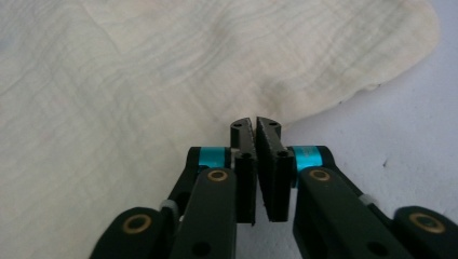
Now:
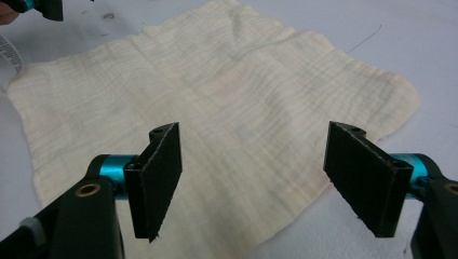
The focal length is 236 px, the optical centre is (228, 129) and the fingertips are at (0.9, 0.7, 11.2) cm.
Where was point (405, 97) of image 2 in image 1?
[419, 31]
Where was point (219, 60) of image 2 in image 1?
out of view
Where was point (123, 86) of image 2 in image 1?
[11, 7]
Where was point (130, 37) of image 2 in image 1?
out of view
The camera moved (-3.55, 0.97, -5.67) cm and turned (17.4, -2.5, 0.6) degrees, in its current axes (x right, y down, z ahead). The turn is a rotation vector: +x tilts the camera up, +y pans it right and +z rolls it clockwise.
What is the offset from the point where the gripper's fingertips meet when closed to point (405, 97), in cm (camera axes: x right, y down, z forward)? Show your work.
Same point in image 1: (419, 31)
Lens distortion: small, but the shift is too small to rely on once the turn is undone
Depth by eye ≈ 19.2 cm
Right of the camera ≈ 14.6 cm
Down from the camera ≈ -2.6 cm
From the fingertips = (right, down, depth) - fingertips = (14.6, -2.6, 19.2) - (0.9, 0.7, 11.2) = (13.7, -3.3, 8.0) cm
If I closed now, would that point be between the fingertips? no
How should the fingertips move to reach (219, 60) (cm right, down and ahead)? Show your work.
Same point in image 1: out of view, so can't triangulate
Depth by eye ≈ 24.9 cm
Right of the camera = (x - centre x) * depth / focal length = (219 - 228) * 24.9 / 236 = -0.9 cm
Down from the camera = (y - centre y) * depth / focal length = (60 - 129) * 24.9 / 236 = -7.3 cm
From the fingertips = (right, down, depth) - fingertips = (-0.9, -7.3, 24.9) - (0.9, 0.7, 11.2) = (-1.8, -8.0, 13.7) cm
If I closed now, would that point be between the fingertips? no
